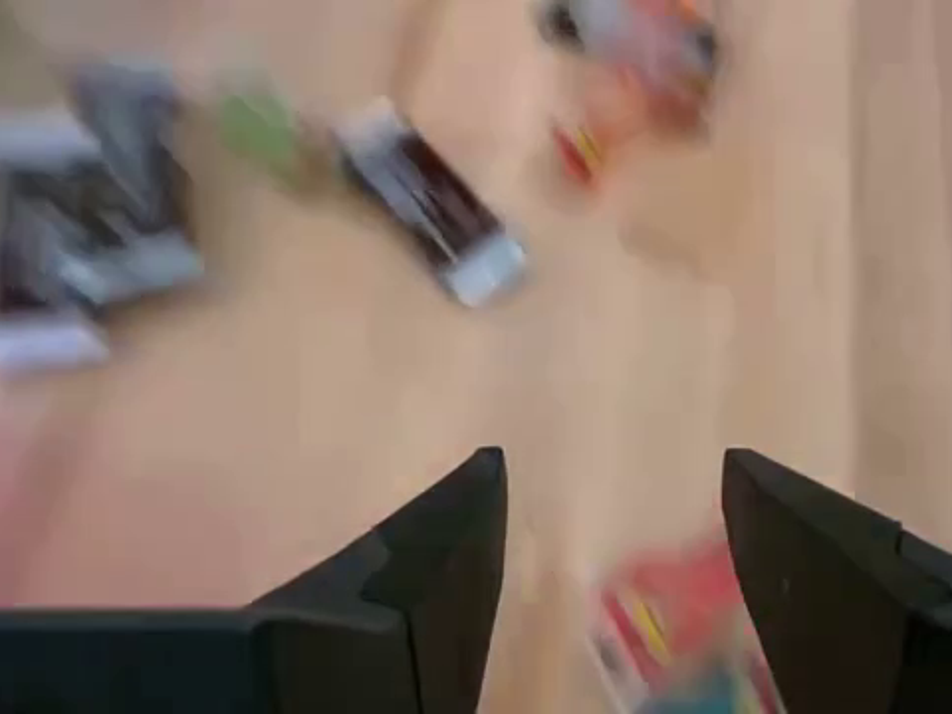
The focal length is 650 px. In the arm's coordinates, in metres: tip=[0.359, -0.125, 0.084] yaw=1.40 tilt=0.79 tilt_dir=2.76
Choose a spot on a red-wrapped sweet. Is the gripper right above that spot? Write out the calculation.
Red-wrapped sweet: pixel (673, 625)
Going straight down, the gripper lands at: (534, 546)
Offset right in the picture ≈ 0.037 m
Offset up in the picture ≈ -0.021 m
Picture right, in the arm's axes = (cos(yaw), sin(yaw)) = (cos(1.40), sin(1.40)) = (0.170, 0.985)
Picture up, in the arm's axes = (-sin(yaw), cos(yaw)) = (-0.985, 0.170)
Move = offset right * picture right + offset up * picture up = 0.037 * (0.170, 0.985) + (-0.021) * (-0.985, 0.170) = (0.027, 0.033) m
Goal = tip + move = (0.359, -0.125) + (0.027, 0.033) = (0.386, -0.092) m
Length of the move = sqrt(0.027^2 + 0.033^2) = 0.043 m
Lined up (within 0.02 m)? 0.043 >= 0.02, so no
